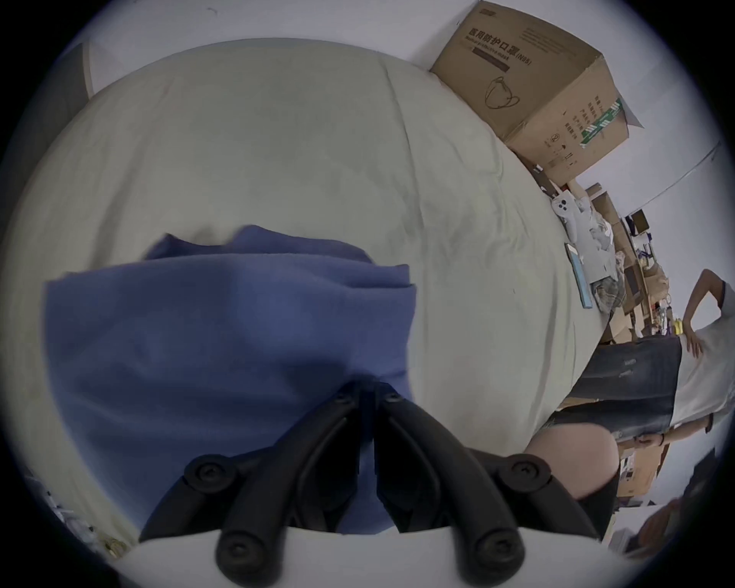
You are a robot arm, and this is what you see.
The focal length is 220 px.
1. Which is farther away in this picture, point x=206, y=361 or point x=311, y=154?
Point x=311, y=154.
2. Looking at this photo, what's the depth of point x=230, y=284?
Approx. 105 millimetres.
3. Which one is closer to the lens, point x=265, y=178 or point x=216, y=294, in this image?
Point x=216, y=294.
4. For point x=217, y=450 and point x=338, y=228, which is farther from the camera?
Point x=338, y=228.
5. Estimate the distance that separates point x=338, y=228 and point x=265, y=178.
Approx. 78 millimetres.
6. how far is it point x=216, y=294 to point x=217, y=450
Approx. 96 millimetres.
